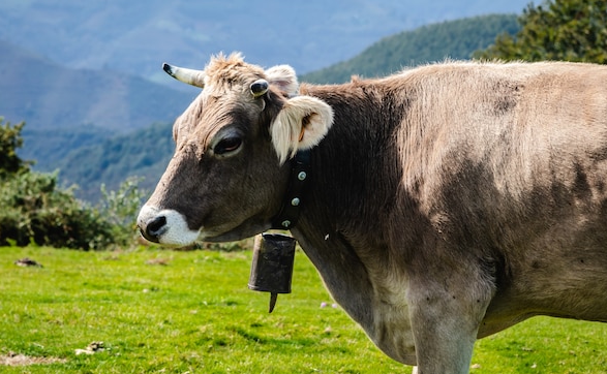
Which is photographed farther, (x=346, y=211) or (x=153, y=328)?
(x=153, y=328)

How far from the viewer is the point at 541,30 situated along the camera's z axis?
163 ft

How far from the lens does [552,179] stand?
17.2 feet

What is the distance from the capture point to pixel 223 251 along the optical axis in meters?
26.2

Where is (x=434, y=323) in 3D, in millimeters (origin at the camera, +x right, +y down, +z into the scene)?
(925, 965, 5575)

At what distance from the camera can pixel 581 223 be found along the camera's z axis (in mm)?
5148

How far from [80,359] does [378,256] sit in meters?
5.53

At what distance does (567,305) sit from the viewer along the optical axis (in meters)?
5.50

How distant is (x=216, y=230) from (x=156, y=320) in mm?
6798

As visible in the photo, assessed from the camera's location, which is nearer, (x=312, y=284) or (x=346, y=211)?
(x=346, y=211)

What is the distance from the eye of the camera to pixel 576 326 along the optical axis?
47.5ft

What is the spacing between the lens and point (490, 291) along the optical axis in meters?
5.49

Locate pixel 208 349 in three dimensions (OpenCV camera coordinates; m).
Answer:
(-1.30, 2.22, 10.81)

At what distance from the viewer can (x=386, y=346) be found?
6.37 metres

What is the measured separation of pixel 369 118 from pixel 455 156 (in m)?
1.06

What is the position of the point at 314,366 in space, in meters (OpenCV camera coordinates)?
(0.15, 2.35, 10.35)

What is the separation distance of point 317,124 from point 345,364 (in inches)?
209

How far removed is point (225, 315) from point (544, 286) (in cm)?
840

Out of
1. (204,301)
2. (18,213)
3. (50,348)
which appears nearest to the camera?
(50,348)

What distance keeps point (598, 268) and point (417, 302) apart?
1247 millimetres

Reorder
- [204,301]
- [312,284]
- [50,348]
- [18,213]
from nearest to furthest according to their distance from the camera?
[50,348]
[204,301]
[312,284]
[18,213]

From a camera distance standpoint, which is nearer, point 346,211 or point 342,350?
point 346,211

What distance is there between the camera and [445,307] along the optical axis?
554cm
